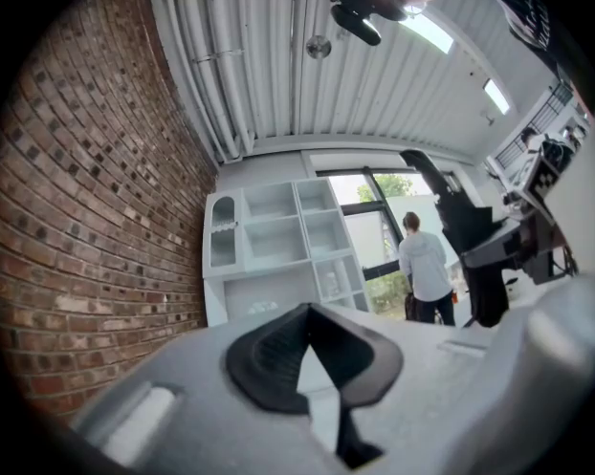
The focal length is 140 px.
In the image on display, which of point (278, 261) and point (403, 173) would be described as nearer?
point (278, 261)

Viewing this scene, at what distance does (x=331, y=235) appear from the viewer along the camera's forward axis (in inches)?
45.15

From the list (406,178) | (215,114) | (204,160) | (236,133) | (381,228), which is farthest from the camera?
(406,178)

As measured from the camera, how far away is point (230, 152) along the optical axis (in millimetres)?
1227

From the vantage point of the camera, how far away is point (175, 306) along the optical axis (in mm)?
623

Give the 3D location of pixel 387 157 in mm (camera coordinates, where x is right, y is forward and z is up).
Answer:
(1315, 1722, 1176)

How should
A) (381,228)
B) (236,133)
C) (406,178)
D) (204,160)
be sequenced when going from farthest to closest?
(406,178), (381,228), (236,133), (204,160)

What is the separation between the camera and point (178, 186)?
2.581 ft

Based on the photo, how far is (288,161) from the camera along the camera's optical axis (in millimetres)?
1542

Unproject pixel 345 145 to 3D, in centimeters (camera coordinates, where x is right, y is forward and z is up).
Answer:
(60.9, 159.2, 117.3)

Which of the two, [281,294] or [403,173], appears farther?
[403,173]

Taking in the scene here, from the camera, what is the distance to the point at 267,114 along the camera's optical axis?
1.26m

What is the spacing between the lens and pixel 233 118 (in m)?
1.15

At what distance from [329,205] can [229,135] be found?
1083 millimetres

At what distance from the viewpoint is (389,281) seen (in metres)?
1.49

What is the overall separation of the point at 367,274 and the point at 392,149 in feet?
6.04

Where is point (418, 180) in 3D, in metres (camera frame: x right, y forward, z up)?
(2.137, 1.981, 1.014)

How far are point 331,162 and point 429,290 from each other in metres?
1.78

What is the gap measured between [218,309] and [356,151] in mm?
2211

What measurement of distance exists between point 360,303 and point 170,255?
1181 millimetres

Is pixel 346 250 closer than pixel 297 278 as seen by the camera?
Yes

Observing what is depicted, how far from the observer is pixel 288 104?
119.8 centimetres

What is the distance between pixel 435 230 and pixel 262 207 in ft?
8.04
